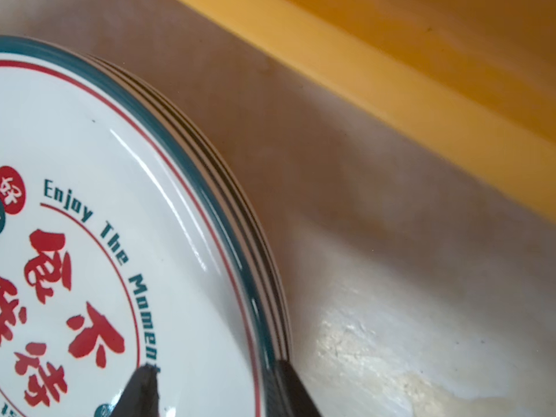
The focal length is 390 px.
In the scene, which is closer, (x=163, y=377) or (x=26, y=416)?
(x=163, y=377)

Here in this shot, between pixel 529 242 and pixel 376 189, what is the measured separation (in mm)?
42

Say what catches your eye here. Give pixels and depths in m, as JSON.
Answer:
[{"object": "top plate", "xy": [31, 192], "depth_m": 0.134}]

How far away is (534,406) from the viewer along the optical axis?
0.450ft

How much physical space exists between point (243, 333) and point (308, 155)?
2.30 inches

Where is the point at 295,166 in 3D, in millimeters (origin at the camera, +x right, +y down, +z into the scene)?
(5, -14, 137)

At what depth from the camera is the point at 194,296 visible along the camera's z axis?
0.119 metres

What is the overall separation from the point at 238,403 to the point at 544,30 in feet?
0.411

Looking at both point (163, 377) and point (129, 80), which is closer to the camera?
point (129, 80)

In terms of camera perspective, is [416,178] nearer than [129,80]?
No

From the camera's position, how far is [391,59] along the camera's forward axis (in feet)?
0.186

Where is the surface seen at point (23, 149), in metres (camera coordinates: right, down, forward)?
(-0.092, -0.020, 0.126)

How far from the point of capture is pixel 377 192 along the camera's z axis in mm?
133

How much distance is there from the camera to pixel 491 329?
0.443ft

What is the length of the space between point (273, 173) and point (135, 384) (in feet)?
0.258

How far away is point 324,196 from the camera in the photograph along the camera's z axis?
0.451 ft

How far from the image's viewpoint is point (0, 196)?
13.8cm

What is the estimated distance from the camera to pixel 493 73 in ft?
0.369
